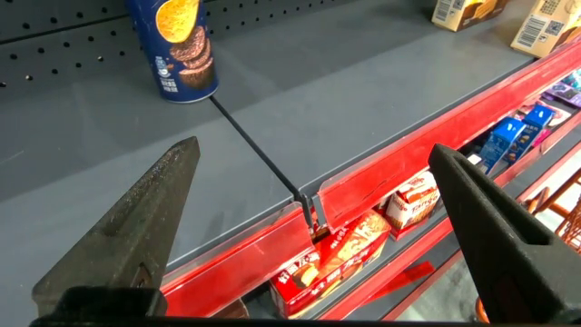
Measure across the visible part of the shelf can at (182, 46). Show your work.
Physical size ≈ 5.7 cm
Edge pixels: (146, 53), (209, 41)
Size in the image = √((209 - 146)² + (53 - 41)²) = 64 px
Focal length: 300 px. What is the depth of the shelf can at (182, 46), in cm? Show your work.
Distance from the camera = focal length · physical size / size in the image = 300 · 5.7 / 64 = 26.7 cm
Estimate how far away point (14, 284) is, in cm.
17.3
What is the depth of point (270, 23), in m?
0.42
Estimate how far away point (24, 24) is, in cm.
30.7
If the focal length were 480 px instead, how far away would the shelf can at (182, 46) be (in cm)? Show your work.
Distance from the camera = focal length · physical size / size in the image = 480 · 5.7 / 64 = 42.8 cm
